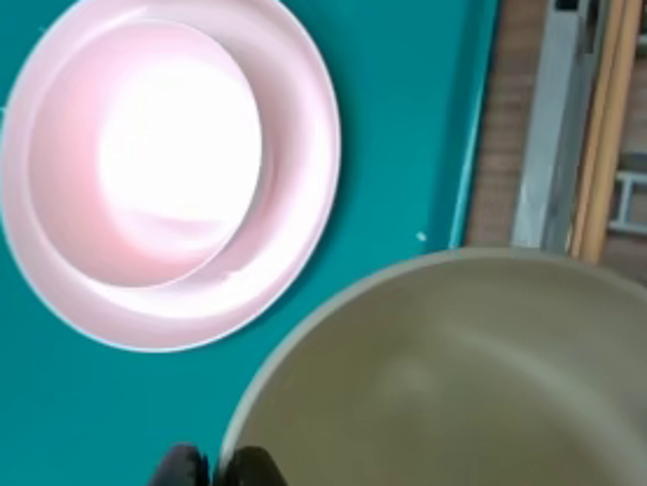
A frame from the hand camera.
Operator: The spot at [587, 73] vs the spot at [491, 127], which is nearer the lens?
[A] the spot at [587, 73]
[B] the spot at [491, 127]
Robot: A
Operator: The cream cup located at [529, 447] vs the spot at [407, 216], which is nearer the lens?
[A] the cream cup located at [529, 447]
[B] the spot at [407, 216]
Robot: A
Operator: The spot at [624, 3] vs the spot at [66, 64], which is nearer the lens?
[A] the spot at [66, 64]
[B] the spot at [624, 3]
Robot: B
Operator: i need the depth for the spot at [627, 47]
[A] 18cm
[B] 29cm
Robot: B
Operator: Could you work out the distance between the spot at [587, 73] and the cream cup located at [529, 447]?
[A] 17cm
[B] 12cm
[C] 25cm
[D] 8cm
Robot: A
Operator: depth from camera for the spot at [615, 33]
[A] 17cm
[B] 30cm
[C] 86cm
[D] 51cm
Robot: B
Operator: Compute the norm of the vector from the spot at [407, 216] to the spot at [491, 127].
[A] 5cm
[B] 11cm
Robot: A
